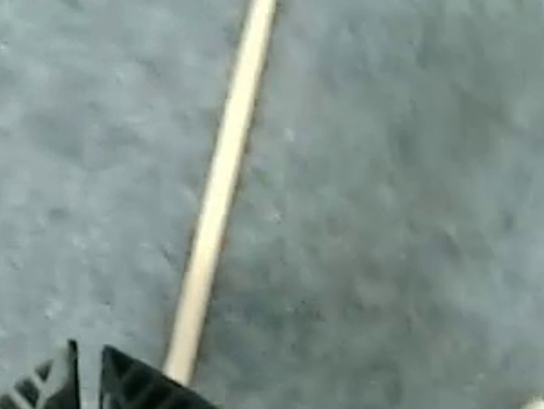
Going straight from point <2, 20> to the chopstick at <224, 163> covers 2.4 inches.
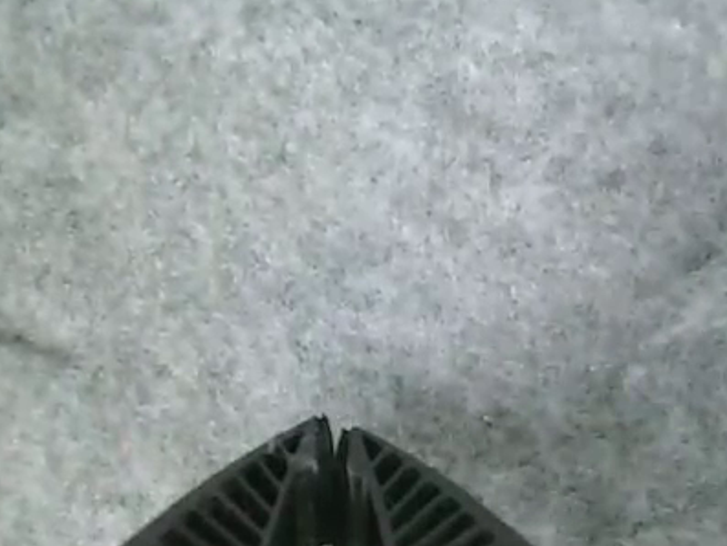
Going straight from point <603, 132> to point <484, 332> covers 1.9 inches.
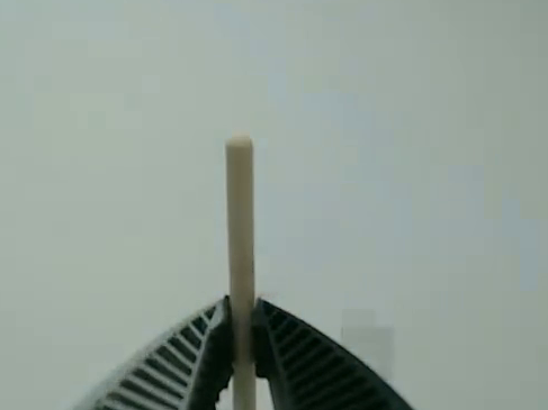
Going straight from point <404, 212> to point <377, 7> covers 10.2 inches.
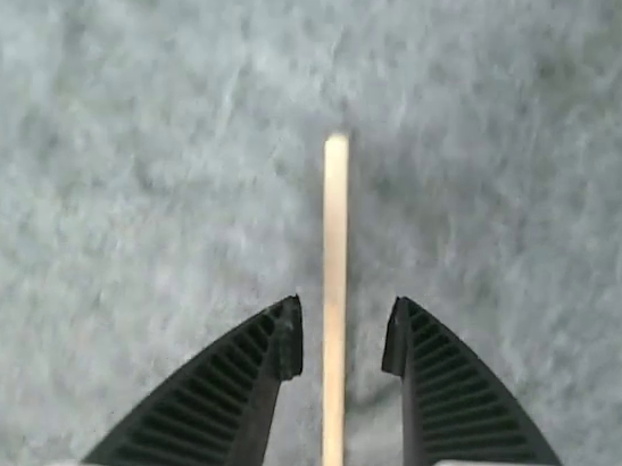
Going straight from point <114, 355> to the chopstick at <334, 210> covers 2.9 inches.
